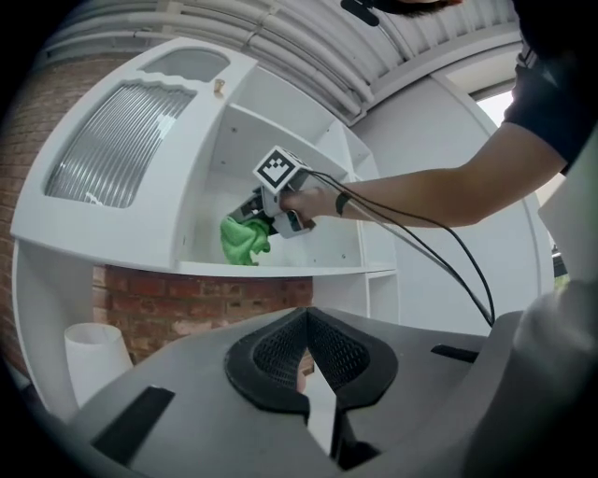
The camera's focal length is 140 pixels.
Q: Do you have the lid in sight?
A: No
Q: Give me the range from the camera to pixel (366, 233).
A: Approx. 0.666 meters
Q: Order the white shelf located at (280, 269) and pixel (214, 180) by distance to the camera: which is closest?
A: The white shelf located at (280, 269)
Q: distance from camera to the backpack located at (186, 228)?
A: Backpack not found
